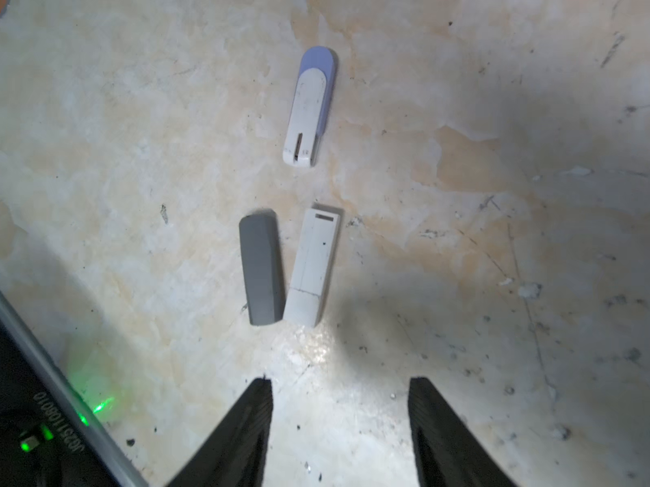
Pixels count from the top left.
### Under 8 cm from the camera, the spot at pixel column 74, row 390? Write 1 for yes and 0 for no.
0

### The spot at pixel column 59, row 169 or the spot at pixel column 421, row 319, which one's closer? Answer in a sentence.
For the spot at pixel column 421, row 319 versus the spot at pixel column 59, row 169, closer to the camera is the spot at pixel column 421, row 319.

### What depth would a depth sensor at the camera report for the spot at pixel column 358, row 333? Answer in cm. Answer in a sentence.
The camera depth at the spot at pixel column 358, row 333 is 13.8 cm.

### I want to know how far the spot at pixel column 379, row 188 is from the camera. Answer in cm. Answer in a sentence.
The camera is separated from the spot at pixel column 379, row 188 by 13.8 cm.

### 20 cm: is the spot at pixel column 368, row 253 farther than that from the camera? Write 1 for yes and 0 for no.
0

